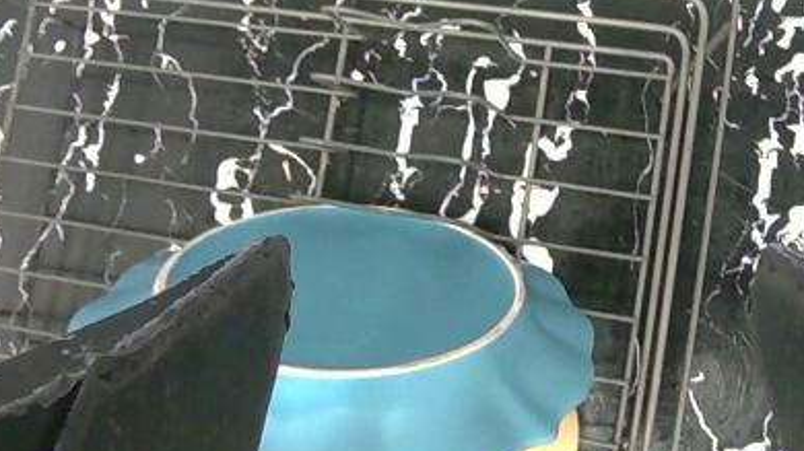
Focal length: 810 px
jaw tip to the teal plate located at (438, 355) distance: 5.4 inches
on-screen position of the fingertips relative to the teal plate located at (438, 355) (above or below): above
